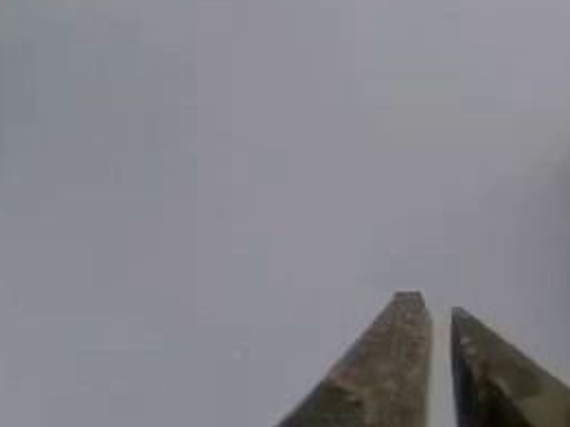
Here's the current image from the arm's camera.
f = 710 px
**Question:** What is the depth value of point column 130, row 167, in centimeters? Use a full sentence.
**Answer:** Point column 130, row 167 sits 35.9 cm from the camera.

**Question:** Depth estimate for point column 468, row 200, please. I need it in centimeters. Use a full sentence.
**Answer:** The scene depth at point column 468, row 200 is 33.6 cm.

**Question:** Would you say point column 242, row 200 sits under 65 cm away from the camera? Reply YES or NO.
**Answer:** YES

**Question:** What's the distance to point column 516, row 390 from the camera position, in centimeters? Use a full sentence.
**Answer:** Seen from the camera, point column 516, row 390 lies at a depth of 7.2 cm.

**Question:** How far into the scene is point column 222, row 274, counting from the camera, in centimeters? Use a full sentence.
**Answer:** The distance between the lens and point column 222, row 274 is 32.8 cm.

**Question:** Work out how far point column 468, row 97 is from the camera's viewpoint. I need it in centimeters. Use a full sentence.
**Answer:** The distance from the camera to point column 468, row 97 is 36.4 cm.

**Question:** How far from the camera would you say point column 303, row 104 is, in centimeters? Use a full sentence.
**Answer:** From the viewpoint of this photo, point column 303, row 104 is 37.0 cm away.

